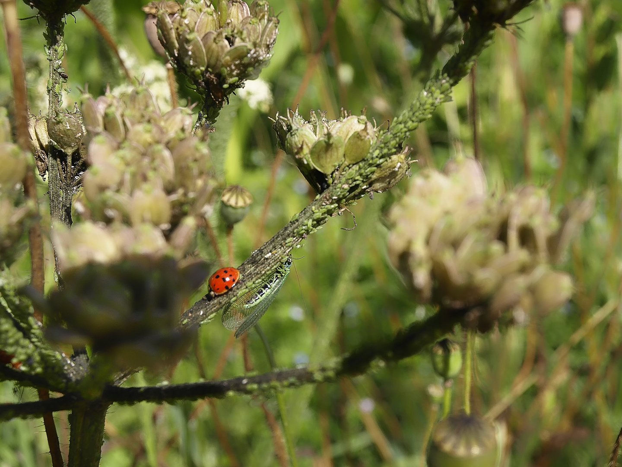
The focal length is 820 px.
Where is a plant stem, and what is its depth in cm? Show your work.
Location: (54, 108)
Edges: (54, 20), (58, 273)
Span in the image = sqrt((58 - 54)^2 + (273 - 20)^2) = 253 px
Real span: about 6.4 cm
Distance = focal length * real span / span in the image = 820 * 6.4 / 253 = 20.7 cm
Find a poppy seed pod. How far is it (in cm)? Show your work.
Location: (446, 359)
Edges: (443, 339), (449, 379)
Span in the image = sqrt((449 - 443)^2 + (379 - 339)^2) = 40 px
Real span: about 1.2 cm
Distance = focal length * real span / span in the image = 820 * 1.2 / 40 = 24.6 cm
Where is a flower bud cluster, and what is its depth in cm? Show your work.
Location: (482, 244)
Edges: (391, 218), (569, 277)
Span in the image = sqrt((569 - 391)^2 + (277 - 218)^2) = 188 px
Real span: about 3.8 cm
Distance = focal length * real span / span in the image = 820 * 3.8 / 188 = 16.6 cm
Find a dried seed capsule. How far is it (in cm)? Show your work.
Location: (234, 203)
Edges: (228, 225), (240, 186)
Span in the image = sqrt((240 - 228)^2 + (225 - 186)^2) = 41 px
Real span: about 1.4 cm
Distance = focal length * real span / span in the image = 820 * 1.4 / 41 = 28.0 cm
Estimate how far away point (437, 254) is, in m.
0.17
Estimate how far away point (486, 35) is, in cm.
20.2
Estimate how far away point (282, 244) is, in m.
0.21
